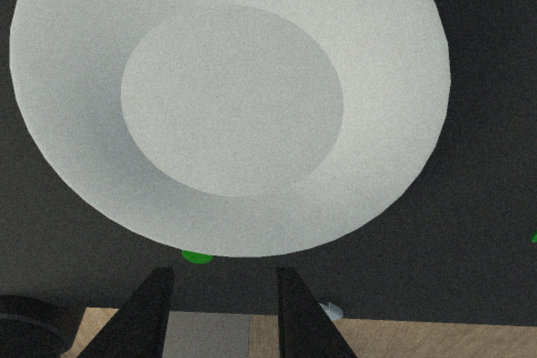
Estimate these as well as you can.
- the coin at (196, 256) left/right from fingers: 3.2 centimetres left.
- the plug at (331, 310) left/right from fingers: 7.3 centimetres right.
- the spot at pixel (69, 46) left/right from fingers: 6.5 centimetres left.
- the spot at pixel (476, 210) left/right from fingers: 14.3 centimetres right.
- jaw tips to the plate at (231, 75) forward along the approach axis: 9.0 centimetres.
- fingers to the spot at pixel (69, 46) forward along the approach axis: 8.3 centimetres.
